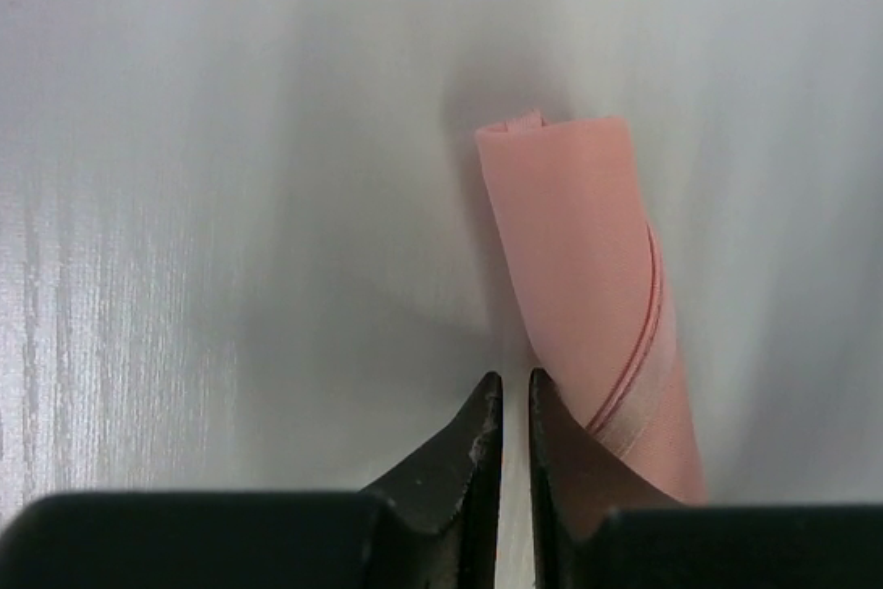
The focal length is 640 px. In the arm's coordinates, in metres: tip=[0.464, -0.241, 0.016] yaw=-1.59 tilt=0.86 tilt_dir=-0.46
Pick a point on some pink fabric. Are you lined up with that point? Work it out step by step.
Pink fabric: pixel (584, 259)
Spot straight below the gripper: (500, 377)
Error right in the picture ≈ 0.013 m
Error up in the picture ≈ 0.029 m
Picture right, in the arm's axes = (cos(yaw), sin(yaw)) = (cos(-1.59), sin(-1.59)) = (-0.019, -1.000)
Picture up, in the arm's axes = (-sin(yaw), cos(yaw)) = (1.000, -0.019)
Move = error right × picture right + error up × picture up = 0.013 × (-0.019, -1.000) + 0.029 × (1.000, -0.019) = (0.029, -0.014) m
Goal = tip + move = (0.464, -0.241) + (0.029, -0.014) = (0.493, -0.255) m
Distance to move = √(0.029² + (-0.014)²) = 0.032 m
Lined up (within 0.02 m)? 0.032 ≥ 0.02, so no
